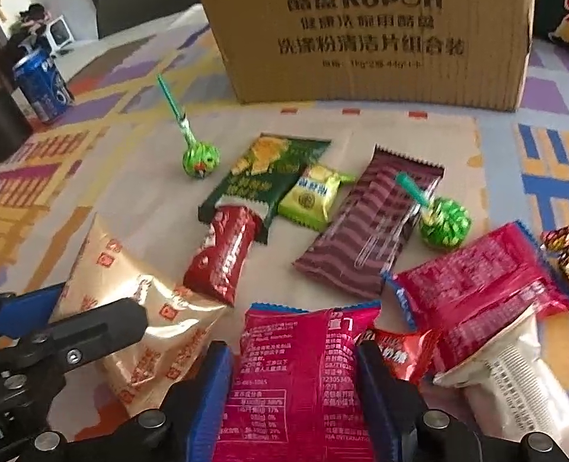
Measure point (269,196) to point (74,31), straight line. Report lengths in millimetres. No need to be exact. 2269
Depth estimate for point (269,196), please. Report lengths in millimetres. No need to be exact. 207
What depth would a depth sensor at the camera report for point (506,311) in millimetres? No need to be exact. 127
which is deeper point (74,31) or point (483,213) point (74,31)
Quick check: how far is point (483,213) from point (333,44) in millimetres? No need to be exact. 154
camera to point (331,12) distance pls
Report lengths in millimetres. No need to be exact. 213
depth of point (177,147)
Report lengths in millimetres. No need to be exact. 291
